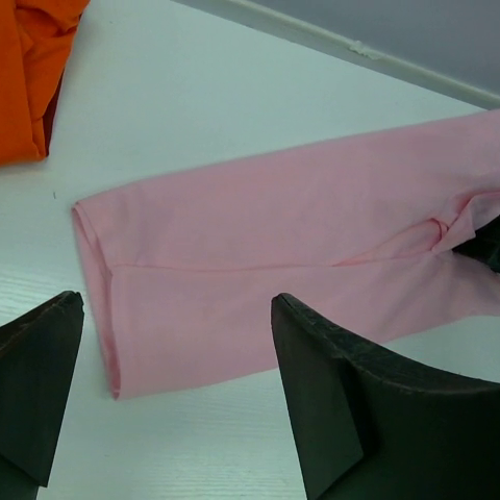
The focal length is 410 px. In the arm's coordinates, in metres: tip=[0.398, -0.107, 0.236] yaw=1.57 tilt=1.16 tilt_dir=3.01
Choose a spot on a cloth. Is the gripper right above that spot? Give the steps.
Cloth: pixel (349, 224)
Going straight down, the gripper lands at: (115, 334)
Gap right in the picture: about 0.244 m
Gap up in the picture: about 0.118 m
Picture right, in the arm's axes = (cos(yaw), sin(yaw)) = (cos(1.57), sin(1.57)) = (0.001, 1.000)
Picture up, in the arm's axes = (-sin(yaw), cos(yaw)) = (-1.000, 0.001)
Move = gap right * picture right + gap up * picture up = 0.244 * (0.001, 1.000) + 0.118 * (-1.000, 0.001) = (-0.118, 0.244) m
Goal = tip + move = (0.398, -0.107) + (-0.118, 0.244) = (0.280, 0.137) m
Distance to move = sqrt((-0.118)^2 + 0.244^2) = 0.271 m
Lined up (within 0.02 m)? 0.271 >= 0.02, so no
